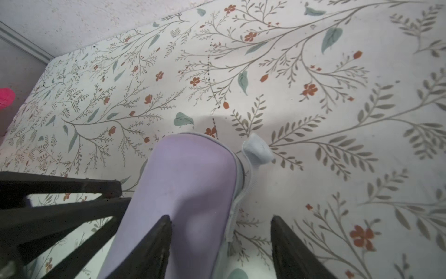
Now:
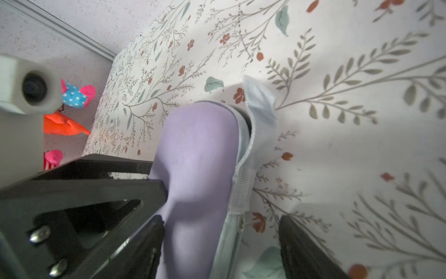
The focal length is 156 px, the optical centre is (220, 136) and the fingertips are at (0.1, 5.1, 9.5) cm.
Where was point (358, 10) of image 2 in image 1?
[291, 91]
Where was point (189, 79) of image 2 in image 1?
[157, 109]
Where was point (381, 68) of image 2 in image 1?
[304, 134]
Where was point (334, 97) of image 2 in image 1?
[278, 148]
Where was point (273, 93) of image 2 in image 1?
[236, 138]
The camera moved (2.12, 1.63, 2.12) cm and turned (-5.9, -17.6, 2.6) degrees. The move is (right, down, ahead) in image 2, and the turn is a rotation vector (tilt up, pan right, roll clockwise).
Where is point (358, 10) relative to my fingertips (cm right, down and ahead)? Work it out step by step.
Same point in image 1: (291, 91)
Lens distortion: small, but non-square pixels can throw off triangulation
Depth ~ 10.3 cm
Right of the camera ~ 9.1 cm
Down from the camera ~ -7.8 cm
Offset = (right, down, depth) - fingertips = (9.1, -7.8, 10.3) - (0.1, 5.1, 9.5) = (9.0, -12.9, 0.8) cm
If I closed now, would that point be between the fingertips? no
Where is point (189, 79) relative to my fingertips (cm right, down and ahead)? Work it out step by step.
Same point in image 1: (157, 109)
Lens distortion: small
With the camera's turn undone = (157, 109) rotated by (5.9, 17.6, -2.6) degrees = (206, 96)
Shift in x = 206 - 189 = 17 px
Pixels from centre = 206 - 220 = -14 px
Depth = (focal length * move right - pixels from centre * move ahead) / shift = (156 * 2.12 - (-14) * 2.12) / 17 = (330.72 - (-29.68)) / 17 = 360.4 / 17 = 21.2 cm
Right of the camera ~ -4.3 cm
Down from the camera ~ -7.3 cm
Offset = (right, down, depth) - fingertips = (-4.3, -7.3, 21.2) - (0.1, 5.1, 9.5) = (-4.4, -12.4, 11.7) cm
If I closed now, would that point be between the fingertips? no
